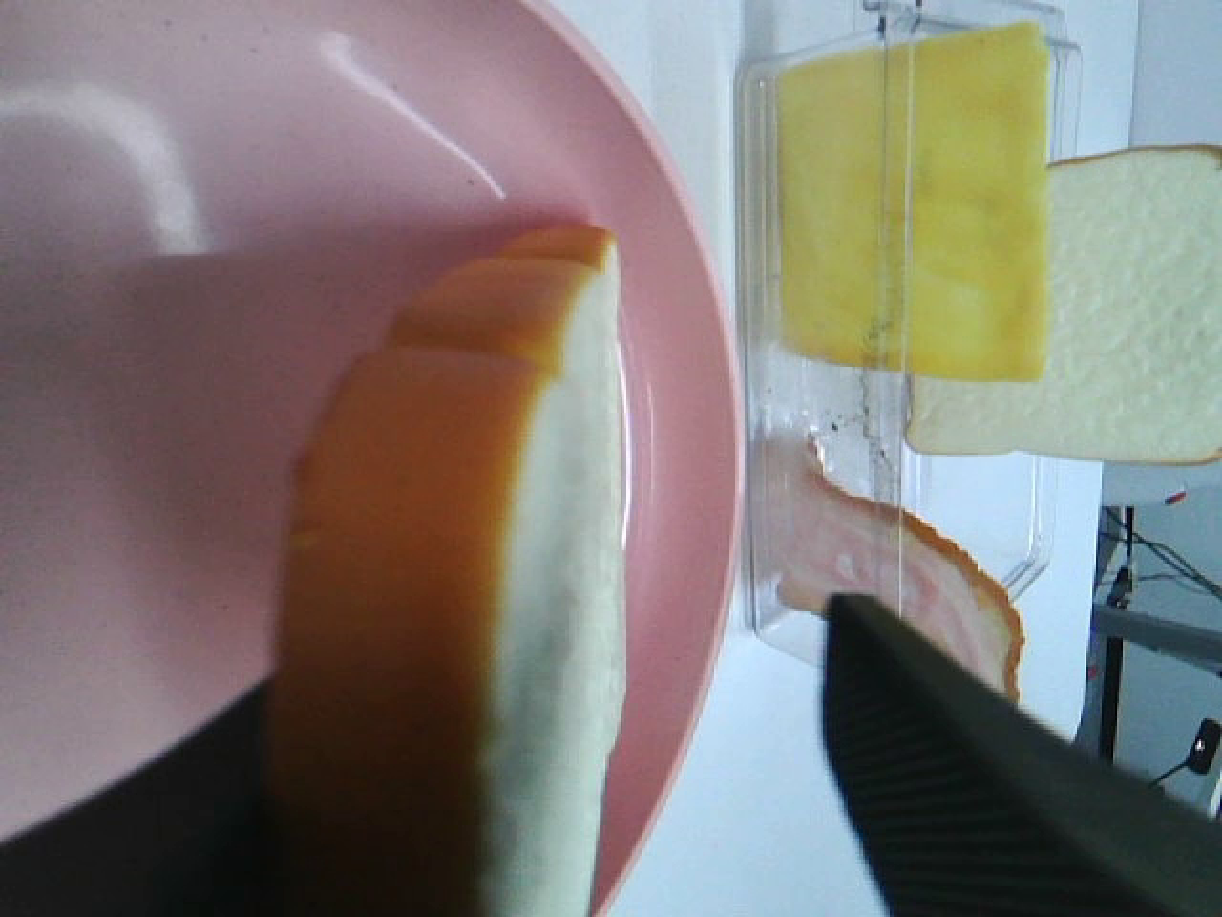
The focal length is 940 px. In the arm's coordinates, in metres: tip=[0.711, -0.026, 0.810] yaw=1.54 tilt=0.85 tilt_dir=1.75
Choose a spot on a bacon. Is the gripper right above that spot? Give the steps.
Bacon: pixel (842, 543)
Spot straight below the gripper: (292, 531)
Offset right in the picture ~ 0.153 m
Offset up in the picture ~ -0.033 m
Picture right, in the arm's axes = (cos(yaw), sin(yaw)) = (cos(1.54), sin(1.54)) = (0.031, 1.000)
Picture up, in the arm's axes = (-sin(yaw), cos(yaw)) = (-1.000, 0.031)
Move = offset right * picture right + offset up * picture up = 0.153 * (0.031, 1.000) + (-0.033) * (-1.000, 0.031) = (0.038, 0.152) m
Goal = tip + move = (0.711, -0.026) + (0.038, 0.152) = (0.749, 0.126) m
Distance to move = sqrt(0.038**2 + 0.152**2) = 0.157 m
Lined up (within 0.02 m)? 0.157 >= 0.02, so no
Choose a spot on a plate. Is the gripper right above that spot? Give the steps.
Plate: pixel (235, 180)
Spot straight below the gripper: (292, 531)
Offset right in the picture ~ -0.007 m
Offset up in the picture ~ 0.060 m
Picture right, in the arm's axes = (cos(yaw), sin(yaw)) = (cos(1.54), sin(1.54)) = (0.031, 1.000)
Picture up, in the arm's axes = (-sin(yaw), cos(yaw)) = (-1.000, 0.031)
Move = offset right * picture right + offset up * picture up = -0.007 * (0.031, 1.000) + 0.060 * (-1.000, 0.031) = (-0.060, -0.005) m
Goal = tip + move = (0.711, -0.026) + (-0.060, -0.005) = (0.651, -0.031) m
Distance to move = sqrt((-0.060)**2 + (-0.005)**2) = 0.060 m
Lined up (within 0.02 m)? 0.060 >= 0.02, so no
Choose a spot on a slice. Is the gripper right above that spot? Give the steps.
Slice: pixel (1131, 386)
Spot straight below the gripper: (292, 531)
Offset right in the picture ~ 0.257 m
Offset up in the picture ~ 0.005 m
Picture right, in the arm's axes = (cos(yaw), sin(yaw)) = (cos(1.54), sin(1.54)) = (0.031, 1.000)
Picture up, in the arm's axes = (-sin(yaw), cos(yaw)) = (-1.000, 0.031)
Move = offset right * picture right + offset up * picture up = 0.257 * (0.031, 1.000) + 0.005 * (-1.000, 0.031) = (0.003, 0.257) m
Goal = tip + move = (0.711, -0.026) + (0.003, 0.257) = (0.714, 0.231) m
Distance to move = sqrt(0.003**2 + 0.257**2) = 0.257 m
Lined up (within 0.02 m)? 0.257 >= 0.02, so no
